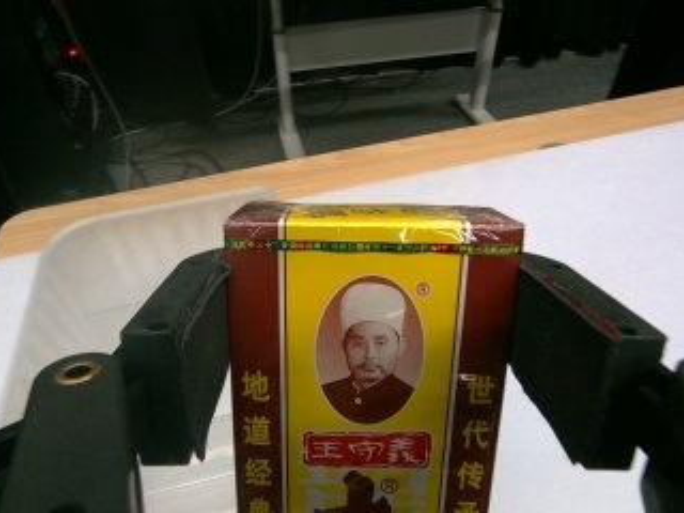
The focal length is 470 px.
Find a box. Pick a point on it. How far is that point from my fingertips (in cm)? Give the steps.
Where the fingertips would meet: pixel (362, 287), depth ≈ 11.4 cm
Box: pixel (370, 291), depth ≈ 8.8 cm
Ahead = object depth − fingertip depth = 8.8 − 11.4 = -2.6 cm
Right of the fingertips ≈ -0.1 cm
Down from the fingertips ≈ -0.1 cm
Distance = √(ahead² + right² + down²) = √((-2.6)² + (-0.1)² + (-0.1)²) = 2.6 cm
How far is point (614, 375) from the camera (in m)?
0.065
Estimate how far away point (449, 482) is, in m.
0.097
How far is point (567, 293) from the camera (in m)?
0.078
